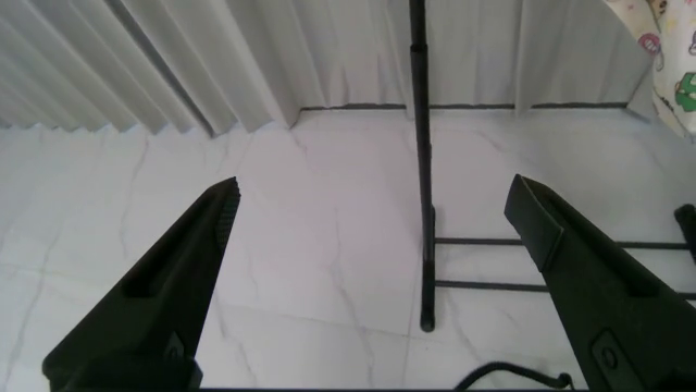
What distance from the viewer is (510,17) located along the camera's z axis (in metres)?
1.119

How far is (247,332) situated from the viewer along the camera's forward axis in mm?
1103

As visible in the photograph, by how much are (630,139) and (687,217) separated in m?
0.335

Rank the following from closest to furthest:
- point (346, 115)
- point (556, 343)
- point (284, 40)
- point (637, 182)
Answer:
1. point (556, 343)
2. point (637, 182)
3. point (284, 40)
4. point (346, 115)

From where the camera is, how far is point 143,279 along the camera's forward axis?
0.505 feet

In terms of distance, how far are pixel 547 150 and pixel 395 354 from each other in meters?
0.885

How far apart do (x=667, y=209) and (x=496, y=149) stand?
527 millimetres

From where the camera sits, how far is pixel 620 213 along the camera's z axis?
3.533ft

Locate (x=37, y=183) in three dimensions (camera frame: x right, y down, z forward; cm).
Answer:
(-151.5, -7.4, 171.7)

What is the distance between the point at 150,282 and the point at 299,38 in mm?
1328

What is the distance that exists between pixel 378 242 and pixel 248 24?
0.878 m

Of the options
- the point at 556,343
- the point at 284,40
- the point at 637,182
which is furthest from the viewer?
the point at 284,40

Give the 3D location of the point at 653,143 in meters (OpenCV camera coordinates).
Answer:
(1.048, -0.188, 1.183)

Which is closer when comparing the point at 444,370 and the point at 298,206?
the point at 444,370

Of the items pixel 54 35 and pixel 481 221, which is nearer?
pixel 481 221

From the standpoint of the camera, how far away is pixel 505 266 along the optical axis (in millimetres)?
1061

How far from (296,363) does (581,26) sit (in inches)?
53.69

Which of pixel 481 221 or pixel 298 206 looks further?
pixel 298 206

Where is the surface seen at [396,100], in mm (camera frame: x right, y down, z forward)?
(214, -405, 1463)

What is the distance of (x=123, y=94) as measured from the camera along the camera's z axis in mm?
1548

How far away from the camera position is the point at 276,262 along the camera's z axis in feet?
4.003

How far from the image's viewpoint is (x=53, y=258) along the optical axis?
143.4 centimetres

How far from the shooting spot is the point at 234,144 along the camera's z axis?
1584 mm
